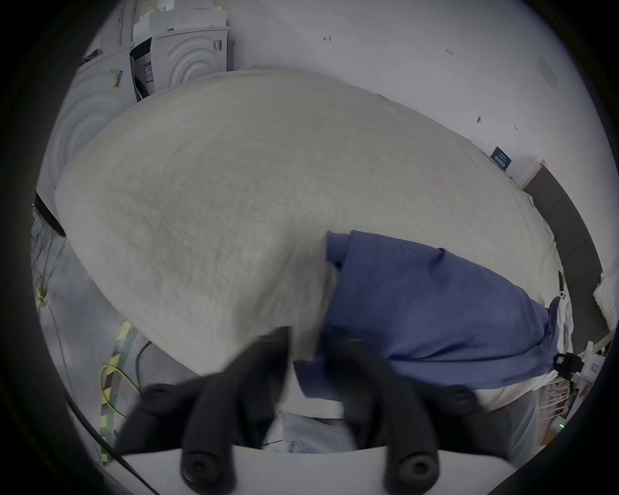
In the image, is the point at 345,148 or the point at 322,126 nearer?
the point at 345,148

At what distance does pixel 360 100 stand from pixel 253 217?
581 millimetres

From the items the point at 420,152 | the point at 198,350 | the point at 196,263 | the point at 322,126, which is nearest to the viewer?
the point at 198,350

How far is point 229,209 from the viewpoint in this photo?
0.512 ft

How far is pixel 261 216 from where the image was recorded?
15.7 centimetres

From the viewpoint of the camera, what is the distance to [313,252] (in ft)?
0.483

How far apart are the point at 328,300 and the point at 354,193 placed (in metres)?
0.122

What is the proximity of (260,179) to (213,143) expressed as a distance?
0.376 ft

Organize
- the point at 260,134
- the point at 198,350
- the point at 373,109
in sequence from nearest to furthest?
the point at 198,350, the point at 260,134, the point at 373,109

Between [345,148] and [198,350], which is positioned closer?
[198,350]

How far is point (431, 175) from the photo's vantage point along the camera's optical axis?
257 millimetres

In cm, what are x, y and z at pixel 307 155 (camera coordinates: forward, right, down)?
(21.6, -0.3, -12.0)

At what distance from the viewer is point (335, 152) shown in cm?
22.9

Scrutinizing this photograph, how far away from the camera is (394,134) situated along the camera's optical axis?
321 millimetres

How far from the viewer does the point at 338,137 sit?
257mm

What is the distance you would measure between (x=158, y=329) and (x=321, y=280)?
13.3 centimetres

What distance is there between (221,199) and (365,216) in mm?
143

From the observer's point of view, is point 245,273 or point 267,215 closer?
point 245,273

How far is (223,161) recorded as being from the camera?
189 mm

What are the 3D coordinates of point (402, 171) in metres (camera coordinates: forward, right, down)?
(0.239, 0.139, -0.117)

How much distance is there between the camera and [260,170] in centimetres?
18.8

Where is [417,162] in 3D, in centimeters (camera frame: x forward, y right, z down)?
(26.9, 19.4, -15.4)

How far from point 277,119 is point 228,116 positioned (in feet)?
0.315
